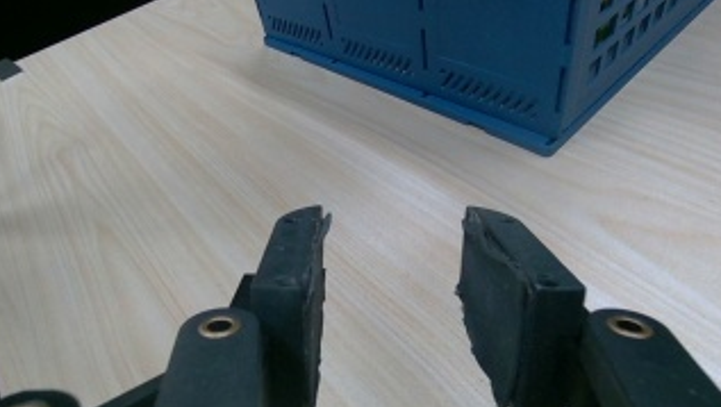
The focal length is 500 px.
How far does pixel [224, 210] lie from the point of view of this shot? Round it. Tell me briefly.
About 26 cm from the camera.
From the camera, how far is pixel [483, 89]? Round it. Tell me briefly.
Approximately 27 cm.
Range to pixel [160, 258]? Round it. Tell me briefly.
25 cm or so.
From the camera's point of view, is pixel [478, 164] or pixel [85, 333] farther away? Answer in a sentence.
Pixel [478, 164], it's more distant.
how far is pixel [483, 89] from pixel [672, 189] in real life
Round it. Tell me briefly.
About 10 cm apart.
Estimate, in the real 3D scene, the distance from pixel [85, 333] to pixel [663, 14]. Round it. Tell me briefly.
approx 34 cm
